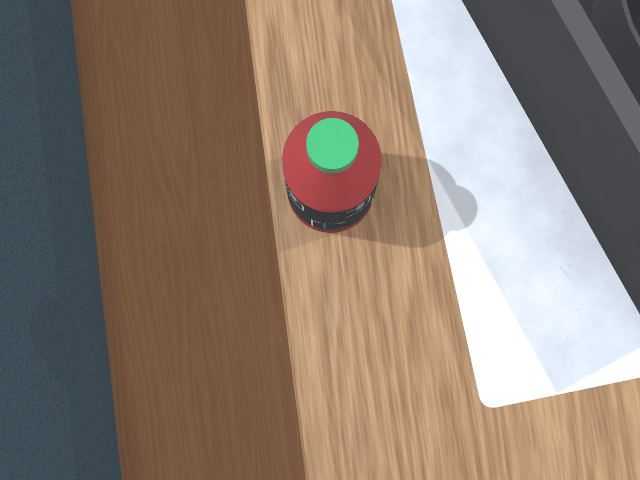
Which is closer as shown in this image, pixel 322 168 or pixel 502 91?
pixel 322 168

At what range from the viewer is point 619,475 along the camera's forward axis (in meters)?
0.824

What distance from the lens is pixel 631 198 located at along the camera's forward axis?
2.404 feet

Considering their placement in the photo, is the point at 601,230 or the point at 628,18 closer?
the point at 628,18

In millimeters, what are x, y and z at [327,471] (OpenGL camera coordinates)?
(5, -156, -825)

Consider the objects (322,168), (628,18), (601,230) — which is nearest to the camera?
(322,168)

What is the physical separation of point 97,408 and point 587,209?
791 millimetres

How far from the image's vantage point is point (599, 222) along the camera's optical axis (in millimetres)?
820

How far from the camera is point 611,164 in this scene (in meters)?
0.736

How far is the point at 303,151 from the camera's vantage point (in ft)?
2.376

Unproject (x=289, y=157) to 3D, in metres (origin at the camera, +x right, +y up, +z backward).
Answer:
(-0.018, 0.050, -0.739)

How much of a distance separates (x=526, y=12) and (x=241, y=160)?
35.05 inches

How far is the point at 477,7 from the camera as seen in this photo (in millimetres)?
840

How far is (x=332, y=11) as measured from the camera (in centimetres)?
86.8

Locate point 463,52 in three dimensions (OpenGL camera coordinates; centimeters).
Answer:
(10.1, 13.3, -86.4)

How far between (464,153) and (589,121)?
134 millimetres

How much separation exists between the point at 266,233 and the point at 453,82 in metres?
0.756

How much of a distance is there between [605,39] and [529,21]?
100 mm

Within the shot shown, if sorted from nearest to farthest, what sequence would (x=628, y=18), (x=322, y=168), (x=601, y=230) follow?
1. (x=322, y=168)
2. (x=628, y=18)
3. (x=601, y=230)

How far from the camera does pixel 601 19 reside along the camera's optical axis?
827mm

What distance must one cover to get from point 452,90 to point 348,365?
0.677ft

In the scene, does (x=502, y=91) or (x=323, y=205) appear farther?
(x=502, y=91)

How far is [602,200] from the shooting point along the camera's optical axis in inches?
31.08
